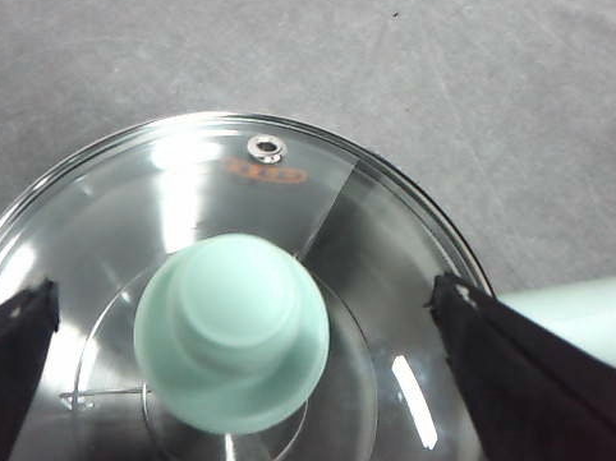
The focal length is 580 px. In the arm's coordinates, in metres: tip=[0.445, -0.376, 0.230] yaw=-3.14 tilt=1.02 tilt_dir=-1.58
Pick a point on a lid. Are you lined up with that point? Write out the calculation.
Lid: pixel (200, 219)
Going straight down, the gripper lands at: (251, 308)
Gap right in the picture ≈ -0.017 m
Gap up in the picture ≈ 0.055 m
Picture right, in the arm's axes = (cos(yaw), sin(yaw)) = (cos(-3.14), sin(-3.14)) = (-1.000, -0.002)
Picture up, in the arm's axes = (-sin(yaw), cos(yaw)) = (0.002, -1.000)
Move = gap right × picture right + gap up × picture up = -0.017 × (-1.000, -0.002) + 0.055 × (0.002, -1.000) = (0.017, -0.055) m
Target = tip + move = (0.445, -0.376) + (0.017, -0.055) = (0.462, -0.431) m
Length of the move = √(0.017² + (-0.055)²) = 0.058 m
Lined up (within 0.02 m)? 0.058 ≥ 0.02, so no
